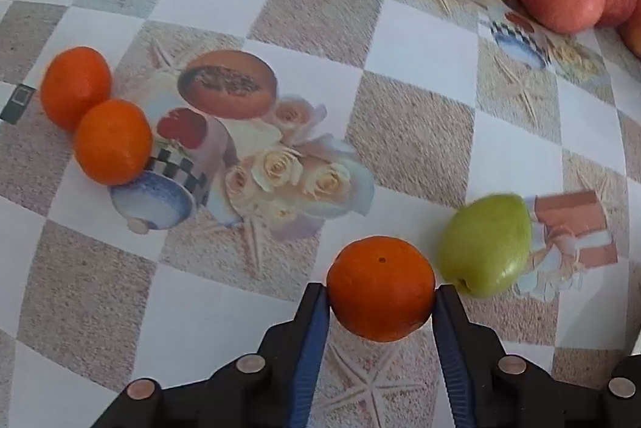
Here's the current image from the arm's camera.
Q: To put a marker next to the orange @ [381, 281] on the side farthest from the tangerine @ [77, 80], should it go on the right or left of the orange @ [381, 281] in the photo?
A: Right
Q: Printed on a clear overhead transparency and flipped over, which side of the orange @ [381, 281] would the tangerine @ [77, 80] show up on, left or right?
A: Right
